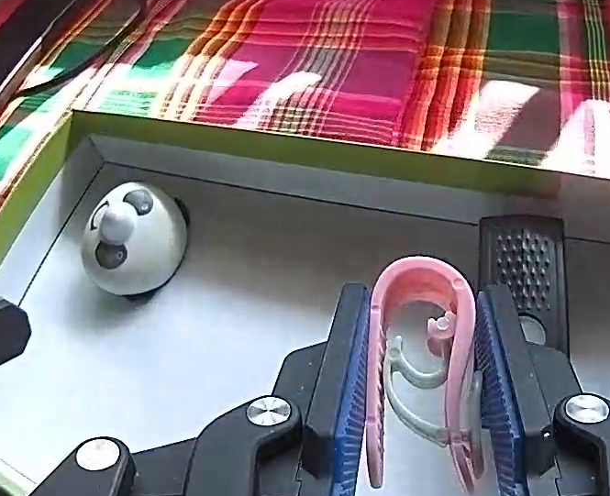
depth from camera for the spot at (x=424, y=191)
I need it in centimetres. Measured from the camera, the spot at (x=424, y=191) is 18.6 cm away.
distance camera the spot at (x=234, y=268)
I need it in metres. The estimated depth of the spot at (x=234, y=268) from the camera is 0.209 m.
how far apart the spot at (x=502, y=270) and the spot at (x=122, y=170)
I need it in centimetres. Measured point to point, the spot at (x=502, y=270) and the spot at (x=122, y=170) are 17.5 cm apart.
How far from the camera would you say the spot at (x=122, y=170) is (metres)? The spot at (x=122, y=170) lies at roughly 0.251 m from the camera.
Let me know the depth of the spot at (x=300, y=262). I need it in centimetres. The depth of the spot at (x=300, y=262) is 20.3 cm.
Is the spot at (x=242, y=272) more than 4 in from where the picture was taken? yes
